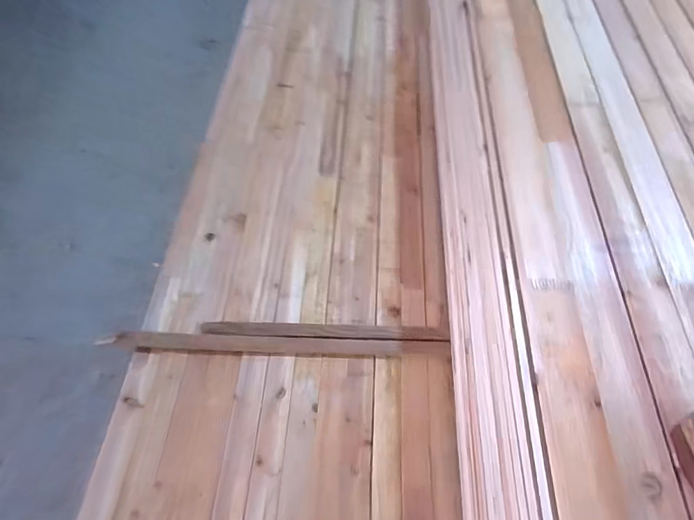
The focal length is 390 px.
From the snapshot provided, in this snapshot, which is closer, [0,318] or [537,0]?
[537,0]

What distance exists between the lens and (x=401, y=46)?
1147mm

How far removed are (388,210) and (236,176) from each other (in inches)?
14.86

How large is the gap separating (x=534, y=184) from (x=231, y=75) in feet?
3.146

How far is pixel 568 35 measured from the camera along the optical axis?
578 mm

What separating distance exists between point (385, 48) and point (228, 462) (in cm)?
111.9

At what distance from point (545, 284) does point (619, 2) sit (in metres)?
0.559

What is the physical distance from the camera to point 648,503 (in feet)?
0.978

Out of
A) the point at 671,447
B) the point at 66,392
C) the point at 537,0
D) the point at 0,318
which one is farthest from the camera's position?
the point at 0,318

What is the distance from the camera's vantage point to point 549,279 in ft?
1.275

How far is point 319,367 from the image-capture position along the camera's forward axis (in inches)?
29.41

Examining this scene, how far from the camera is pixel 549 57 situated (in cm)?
56.1

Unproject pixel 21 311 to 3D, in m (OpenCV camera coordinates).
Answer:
(-1.105, 0.175, 1.451)

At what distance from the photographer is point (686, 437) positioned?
311mm

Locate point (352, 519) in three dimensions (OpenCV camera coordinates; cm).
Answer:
(1.1, 41.2, 62.5)

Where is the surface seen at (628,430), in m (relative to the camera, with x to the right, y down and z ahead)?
(0.247, 0.150, 0.323)

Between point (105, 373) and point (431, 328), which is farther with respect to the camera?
point (105, 373)

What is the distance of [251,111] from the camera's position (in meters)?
1.052

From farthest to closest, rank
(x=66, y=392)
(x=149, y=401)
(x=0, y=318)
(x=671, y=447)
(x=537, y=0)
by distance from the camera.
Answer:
(x=0, y=318) → (x=66, y=392) → (x=149, y=401) → (x=537, y=0) → (x=671, y=447)

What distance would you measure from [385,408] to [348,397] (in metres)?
0.071

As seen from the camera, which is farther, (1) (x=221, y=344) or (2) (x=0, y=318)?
(2) (x=0, y=318)

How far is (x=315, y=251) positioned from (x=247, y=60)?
0.649 meters

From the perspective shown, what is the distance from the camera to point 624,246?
0.406 m
